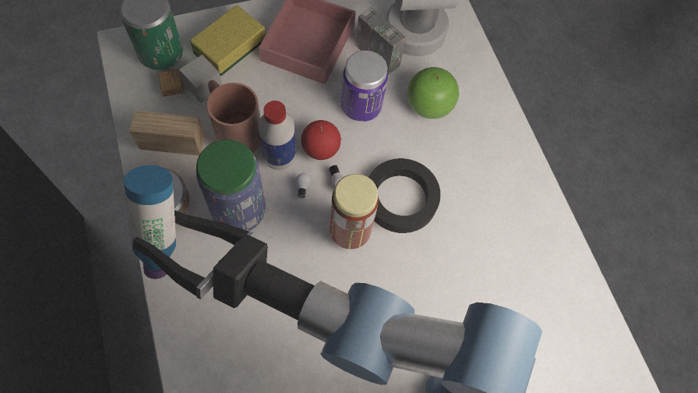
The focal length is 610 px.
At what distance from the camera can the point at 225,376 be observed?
810mm

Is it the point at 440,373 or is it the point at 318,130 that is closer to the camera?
the point at 440,373

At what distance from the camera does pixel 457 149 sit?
0.968m

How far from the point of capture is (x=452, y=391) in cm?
59.8

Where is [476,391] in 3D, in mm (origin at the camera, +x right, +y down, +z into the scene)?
(116, 177, 556)

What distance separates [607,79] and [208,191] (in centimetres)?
151.5

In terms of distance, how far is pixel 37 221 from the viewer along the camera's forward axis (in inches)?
49.02

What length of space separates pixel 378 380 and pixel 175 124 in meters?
0.492

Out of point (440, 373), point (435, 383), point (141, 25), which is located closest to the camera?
point (440, 373)

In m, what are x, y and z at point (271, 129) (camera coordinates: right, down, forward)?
(-0.107, -0.092, 0.841)

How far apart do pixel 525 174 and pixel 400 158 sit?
200 millimetres

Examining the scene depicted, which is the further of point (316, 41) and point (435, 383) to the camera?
point (316, 41)

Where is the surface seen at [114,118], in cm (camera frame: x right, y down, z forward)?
(-36.6, -12.1, 95.8)

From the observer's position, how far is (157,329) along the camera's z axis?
32.69 inches

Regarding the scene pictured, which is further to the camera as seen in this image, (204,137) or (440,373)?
(204,137)

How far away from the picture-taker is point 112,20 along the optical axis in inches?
73.73

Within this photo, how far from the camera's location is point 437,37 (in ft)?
3.320

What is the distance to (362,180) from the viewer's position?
2.576 ft

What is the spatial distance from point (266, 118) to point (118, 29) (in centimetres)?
38.5

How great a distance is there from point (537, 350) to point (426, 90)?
0.409 m

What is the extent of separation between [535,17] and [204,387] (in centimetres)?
162.9

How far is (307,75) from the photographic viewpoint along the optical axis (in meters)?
1.000

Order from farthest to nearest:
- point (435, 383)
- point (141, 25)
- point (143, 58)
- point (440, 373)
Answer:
point (143, 58)
point (141, 25)
point (435, 383)
point (440, 373)
